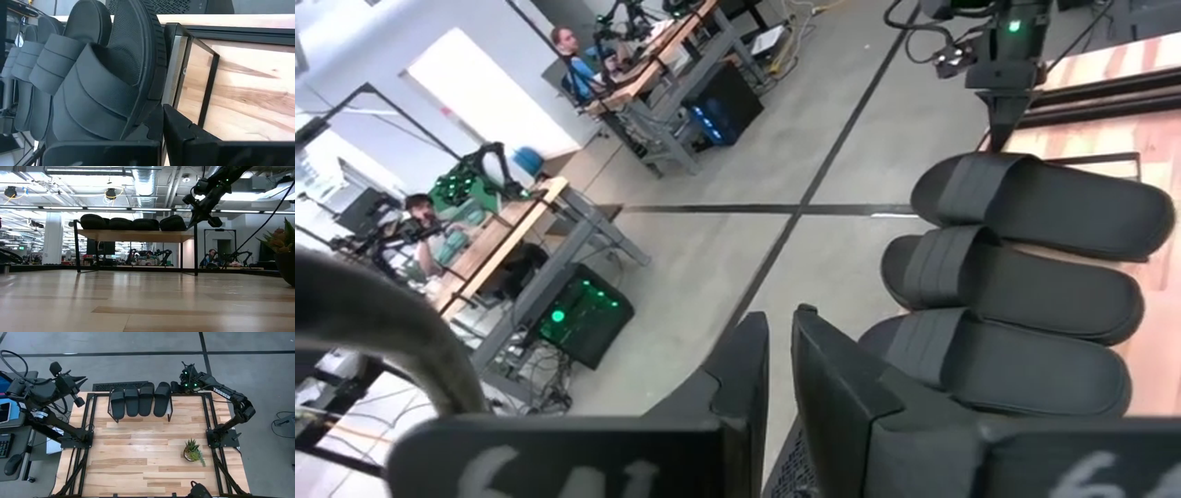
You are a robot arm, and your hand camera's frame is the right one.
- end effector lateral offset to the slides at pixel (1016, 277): 10.7 in right
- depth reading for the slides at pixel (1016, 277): 18.0 in
